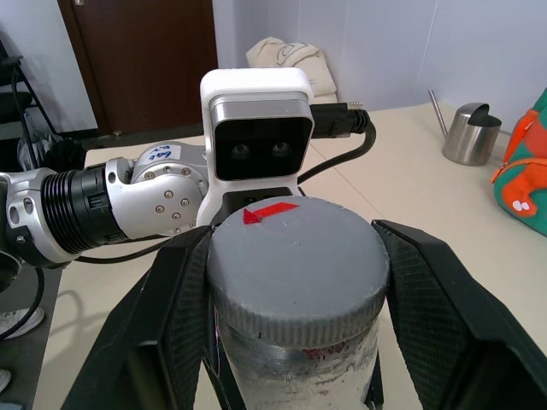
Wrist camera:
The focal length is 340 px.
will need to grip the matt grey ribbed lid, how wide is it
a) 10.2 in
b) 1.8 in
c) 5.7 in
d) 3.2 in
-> b
